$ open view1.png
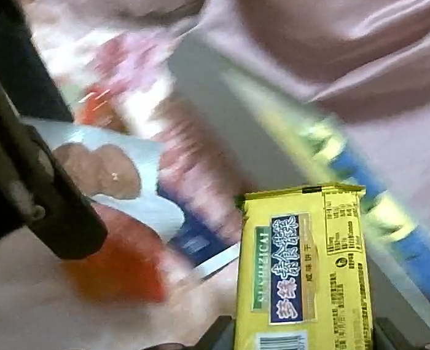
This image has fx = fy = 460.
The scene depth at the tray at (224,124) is 0.297 m.
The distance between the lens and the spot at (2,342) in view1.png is 0.171 m.
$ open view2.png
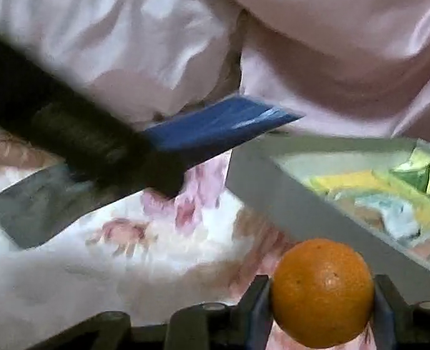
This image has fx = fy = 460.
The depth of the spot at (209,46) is 0.464 m.
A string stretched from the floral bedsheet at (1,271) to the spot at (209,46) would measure 0.305 m.
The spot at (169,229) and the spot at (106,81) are 0.151 m apart.
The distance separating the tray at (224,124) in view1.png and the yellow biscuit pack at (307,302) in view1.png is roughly 0.176 m.
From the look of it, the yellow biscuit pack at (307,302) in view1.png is 0.140 m from the camera.
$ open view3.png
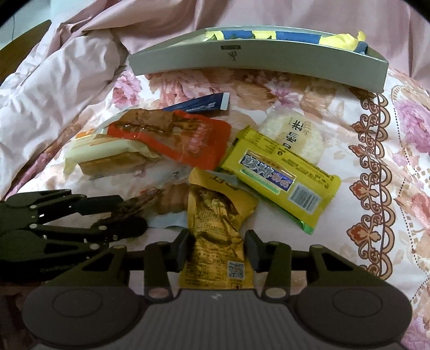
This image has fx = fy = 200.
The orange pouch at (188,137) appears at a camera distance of 0.206 m.
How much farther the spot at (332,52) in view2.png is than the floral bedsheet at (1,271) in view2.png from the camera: 0.196 m.
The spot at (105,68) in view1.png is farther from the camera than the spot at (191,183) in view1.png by 0.063 m.
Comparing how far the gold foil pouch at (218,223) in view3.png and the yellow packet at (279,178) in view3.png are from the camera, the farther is the yellow packet.
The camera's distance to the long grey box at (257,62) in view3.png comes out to 0.174 m.
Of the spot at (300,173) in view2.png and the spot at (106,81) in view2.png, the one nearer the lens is the spot at (300,173) in view2.png.
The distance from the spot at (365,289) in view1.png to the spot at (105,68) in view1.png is 0.337 m.
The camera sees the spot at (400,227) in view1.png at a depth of 0.439 m.
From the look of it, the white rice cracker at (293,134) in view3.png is 0.188 m from the camera.
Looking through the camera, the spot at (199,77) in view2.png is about 0.485 m away.
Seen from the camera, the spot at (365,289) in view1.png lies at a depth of 0.137 m.
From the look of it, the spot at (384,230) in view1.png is 0.429 m from the camera.
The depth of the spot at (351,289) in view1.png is 0.138 m.
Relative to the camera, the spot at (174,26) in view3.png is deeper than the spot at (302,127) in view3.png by 0.192 m.
